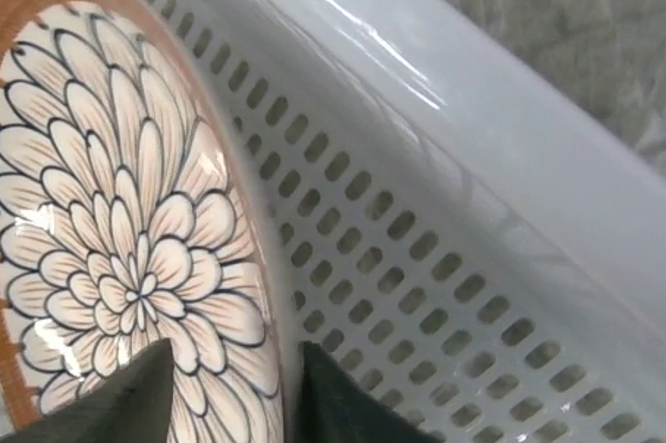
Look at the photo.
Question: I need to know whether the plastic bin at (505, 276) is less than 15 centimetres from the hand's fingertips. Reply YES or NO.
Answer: YES

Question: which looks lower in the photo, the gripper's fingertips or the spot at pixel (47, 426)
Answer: the spot at pixel (47, 426)

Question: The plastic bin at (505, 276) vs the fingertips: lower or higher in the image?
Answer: higher

